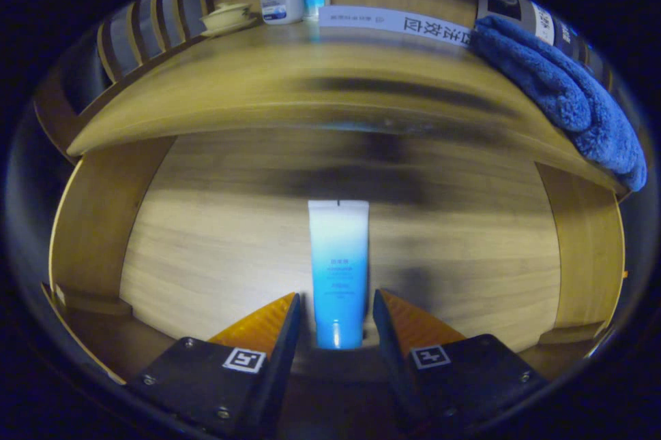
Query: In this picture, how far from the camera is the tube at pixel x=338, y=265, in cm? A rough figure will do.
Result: 14
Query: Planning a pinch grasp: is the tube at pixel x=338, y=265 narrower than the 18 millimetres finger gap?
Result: no
